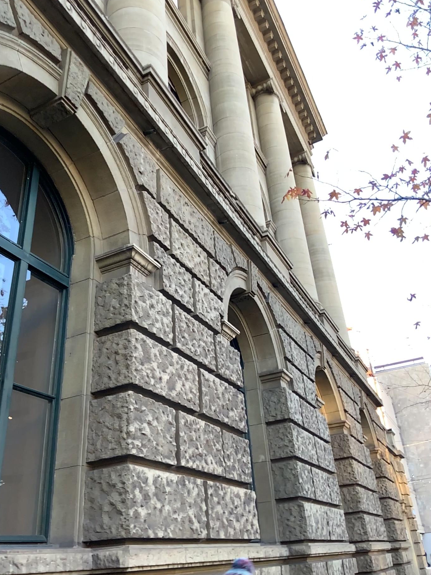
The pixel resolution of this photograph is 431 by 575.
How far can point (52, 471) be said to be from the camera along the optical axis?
142 inches

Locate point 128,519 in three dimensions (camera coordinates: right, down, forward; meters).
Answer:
(-0.58, 1.54, 3.34)

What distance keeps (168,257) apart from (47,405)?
5.76 feet

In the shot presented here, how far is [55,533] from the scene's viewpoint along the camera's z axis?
3389mm

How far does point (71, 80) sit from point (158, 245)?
1610 mm

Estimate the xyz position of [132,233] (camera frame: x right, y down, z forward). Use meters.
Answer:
(-0.74, -0.48, 4.49)

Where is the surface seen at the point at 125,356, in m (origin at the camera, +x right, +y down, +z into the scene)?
(-0.69, 0.53, 3.87)

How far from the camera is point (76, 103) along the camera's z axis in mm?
4130

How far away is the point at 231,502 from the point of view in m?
4.66

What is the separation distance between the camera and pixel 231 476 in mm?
4863

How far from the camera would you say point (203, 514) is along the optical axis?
4099mm

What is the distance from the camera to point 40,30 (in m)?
3.85

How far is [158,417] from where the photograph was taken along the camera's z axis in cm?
394

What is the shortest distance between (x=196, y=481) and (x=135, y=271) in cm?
183

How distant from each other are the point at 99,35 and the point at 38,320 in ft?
8.65

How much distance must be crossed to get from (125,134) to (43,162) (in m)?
0.85

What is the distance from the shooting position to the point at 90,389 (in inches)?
147

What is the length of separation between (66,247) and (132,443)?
188cm
